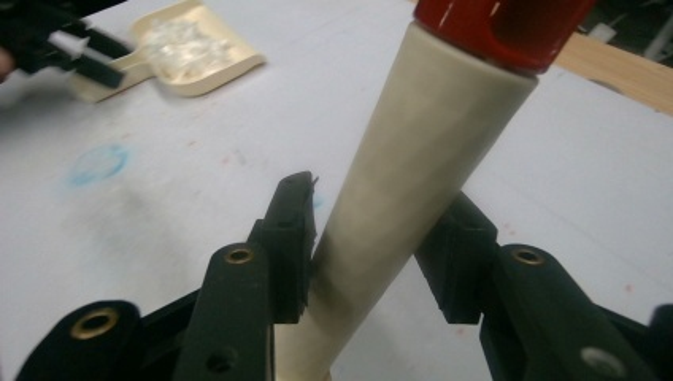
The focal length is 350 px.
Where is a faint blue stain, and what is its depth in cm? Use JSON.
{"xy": [99, 164], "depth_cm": 31.1}
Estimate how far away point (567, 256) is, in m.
0.226
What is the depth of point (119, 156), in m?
0.315
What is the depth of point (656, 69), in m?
0.344
